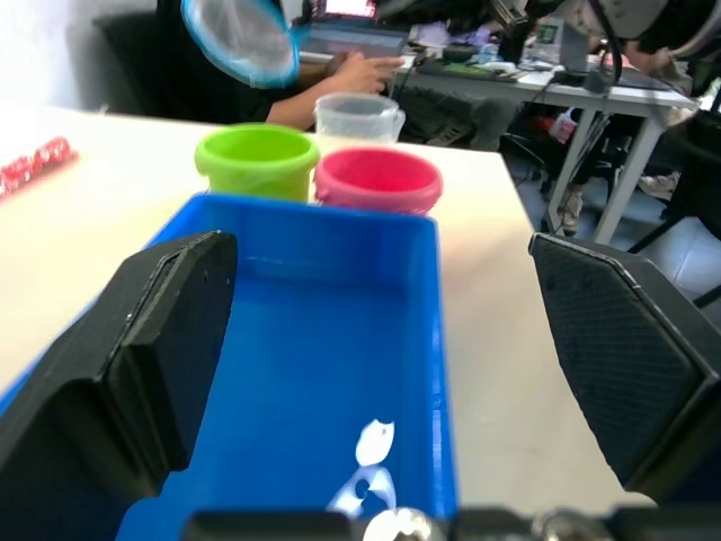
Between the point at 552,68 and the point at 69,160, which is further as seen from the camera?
the point at 552,68

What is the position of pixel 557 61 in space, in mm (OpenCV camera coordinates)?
(575, -604, 1257)

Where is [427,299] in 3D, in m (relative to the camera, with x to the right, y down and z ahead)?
(0.041, 0.017, 0.260)

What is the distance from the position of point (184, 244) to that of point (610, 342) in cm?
7.4

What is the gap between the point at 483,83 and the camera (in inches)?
43.62

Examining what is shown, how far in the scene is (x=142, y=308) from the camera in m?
0.062

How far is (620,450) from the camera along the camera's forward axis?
0.229ft

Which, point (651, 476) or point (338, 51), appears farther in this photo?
point (338, 51)

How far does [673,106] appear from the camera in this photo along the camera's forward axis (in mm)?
1056

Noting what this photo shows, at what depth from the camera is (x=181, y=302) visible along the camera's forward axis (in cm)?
6.6

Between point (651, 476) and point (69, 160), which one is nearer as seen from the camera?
point (651, 476)

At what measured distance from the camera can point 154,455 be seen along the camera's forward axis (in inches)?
2.59

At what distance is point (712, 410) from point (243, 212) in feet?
1.097

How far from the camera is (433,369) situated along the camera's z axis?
0.712ft

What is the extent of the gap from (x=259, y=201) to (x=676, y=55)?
0.349 metres

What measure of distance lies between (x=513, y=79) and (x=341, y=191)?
931 mm

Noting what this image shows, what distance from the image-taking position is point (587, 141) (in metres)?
1.669
